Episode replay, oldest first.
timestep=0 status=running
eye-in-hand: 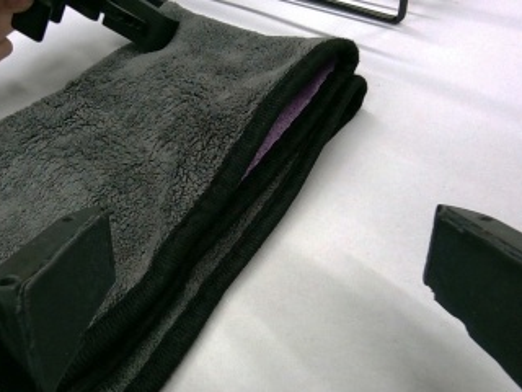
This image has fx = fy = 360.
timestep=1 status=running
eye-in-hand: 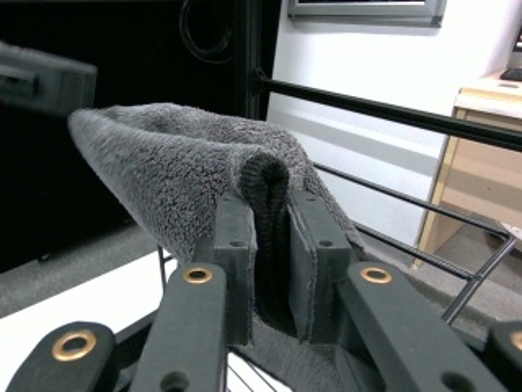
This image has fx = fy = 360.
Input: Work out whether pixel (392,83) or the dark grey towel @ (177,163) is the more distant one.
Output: Pixel (392,83)
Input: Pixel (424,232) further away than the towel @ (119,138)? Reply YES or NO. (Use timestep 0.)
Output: NO
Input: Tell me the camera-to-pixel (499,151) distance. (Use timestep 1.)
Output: 122.8 centimeters
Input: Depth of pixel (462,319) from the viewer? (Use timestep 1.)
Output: 131.3 centimeters
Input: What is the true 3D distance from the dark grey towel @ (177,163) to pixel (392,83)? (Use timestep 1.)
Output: 139.3 centimeters
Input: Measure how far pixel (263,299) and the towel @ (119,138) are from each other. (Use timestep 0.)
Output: 10.3 centimeters
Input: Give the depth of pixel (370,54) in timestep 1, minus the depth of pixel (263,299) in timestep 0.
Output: 122.6 centimeters
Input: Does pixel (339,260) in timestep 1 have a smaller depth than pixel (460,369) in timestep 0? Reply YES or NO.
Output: YES
